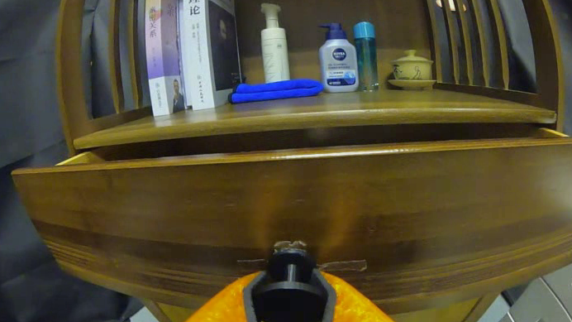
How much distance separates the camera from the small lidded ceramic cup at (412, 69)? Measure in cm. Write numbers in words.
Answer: forty centimetres
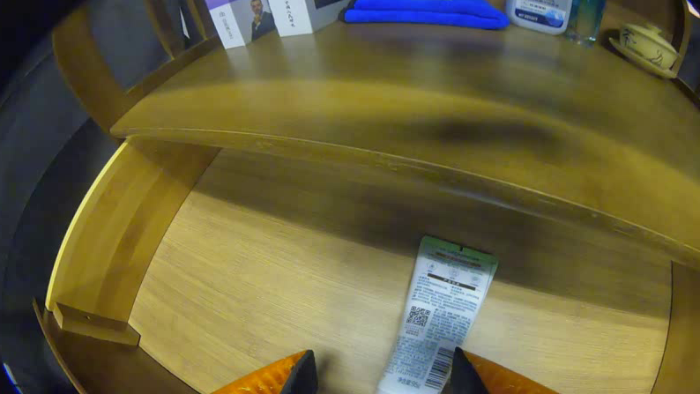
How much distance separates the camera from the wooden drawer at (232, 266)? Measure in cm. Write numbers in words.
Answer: twenty-one centimetres
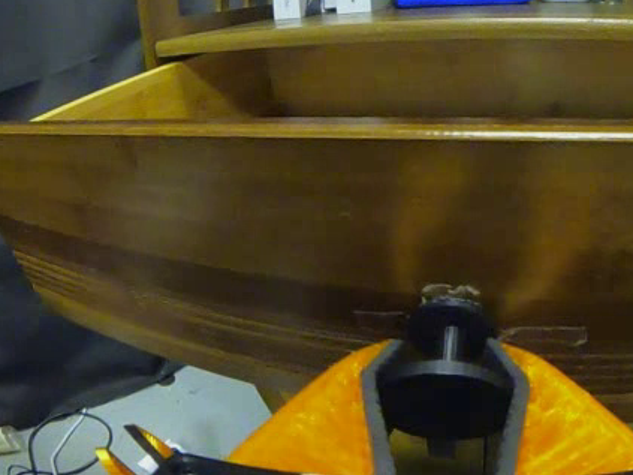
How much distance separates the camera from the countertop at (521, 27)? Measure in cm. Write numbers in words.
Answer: twenty-four centimetres
